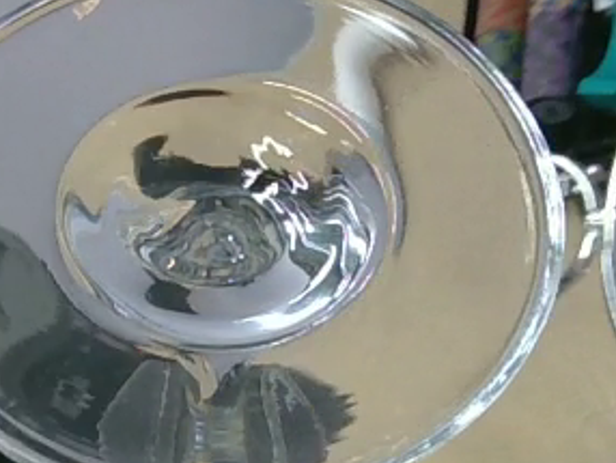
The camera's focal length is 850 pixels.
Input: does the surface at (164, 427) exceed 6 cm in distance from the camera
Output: yes
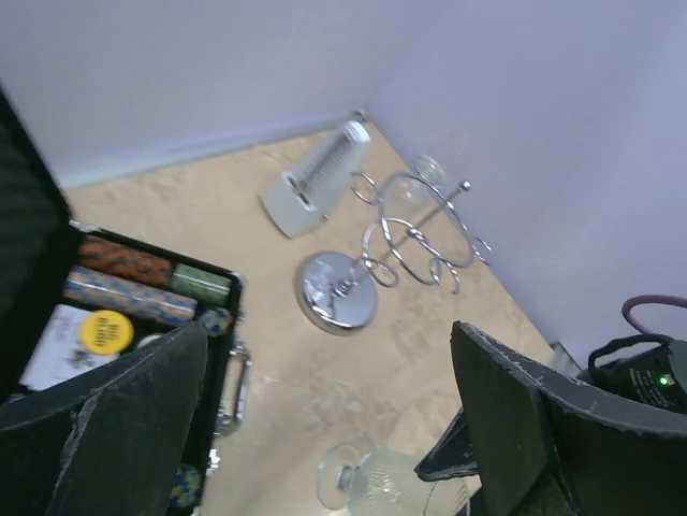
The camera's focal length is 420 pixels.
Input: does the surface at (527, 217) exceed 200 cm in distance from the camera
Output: no
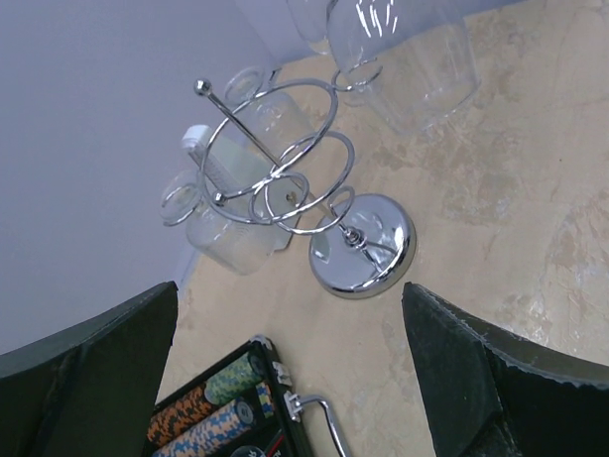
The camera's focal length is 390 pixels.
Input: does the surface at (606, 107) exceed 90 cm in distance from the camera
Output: no
